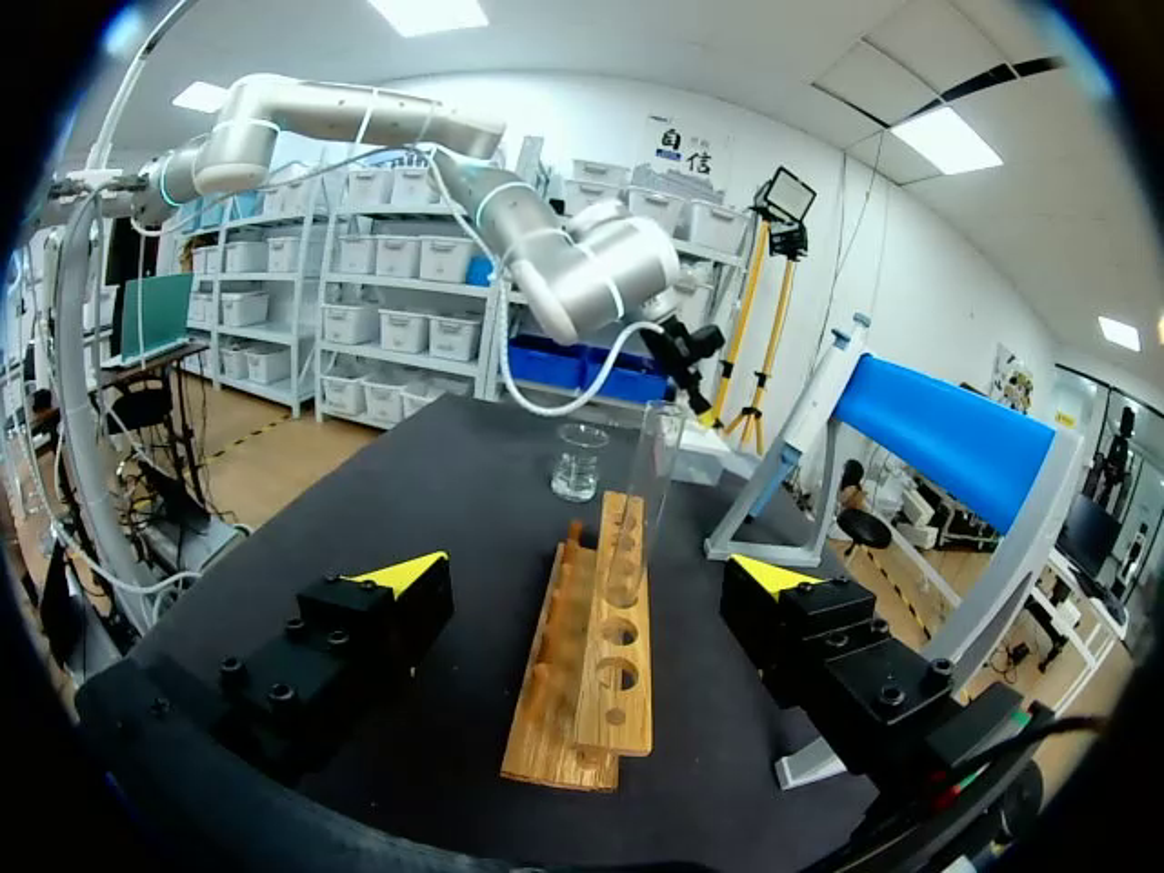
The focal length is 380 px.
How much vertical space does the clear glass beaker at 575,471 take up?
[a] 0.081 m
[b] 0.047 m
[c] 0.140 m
[a] 0.081 m

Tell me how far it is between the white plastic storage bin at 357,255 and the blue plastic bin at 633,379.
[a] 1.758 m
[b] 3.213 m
[a] 1.758 m

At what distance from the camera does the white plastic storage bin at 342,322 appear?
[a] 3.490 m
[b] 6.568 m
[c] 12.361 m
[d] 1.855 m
[d] 1.855 m

